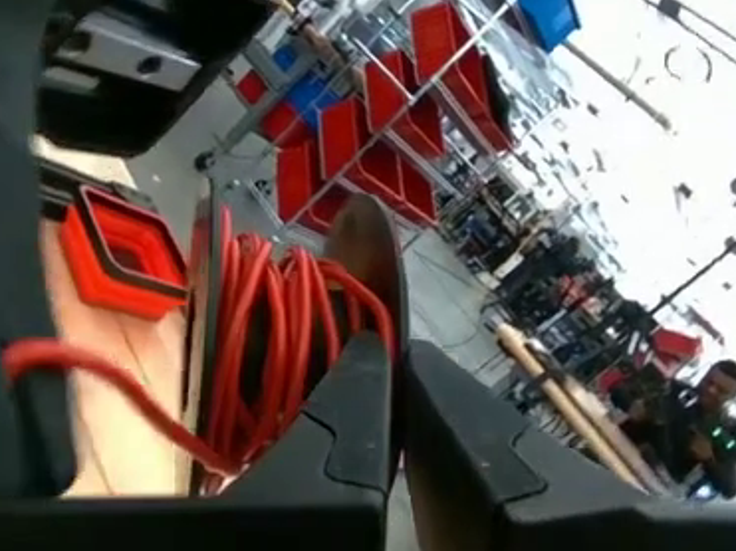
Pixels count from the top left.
which one is more distant pixel <546, 177> or pixel <439, 462>
Answer: Pixel <546, 177>
How far from the camera would you say pixel <342, 159> is in m?
Answer: 3.15 metres
How far is pixel <723, 215> from me, looking through this camera in m?
Answer: 4.44 metres
Find the depth of pixel <407, 462>. [m]
Answer: 0.09 metres
I want to know how far pixel <602, 28> is from the camera. [m]
Answer: 4.46 metres
distance camera pixel <431, 222>
[m]
Answer: 3.86 metres
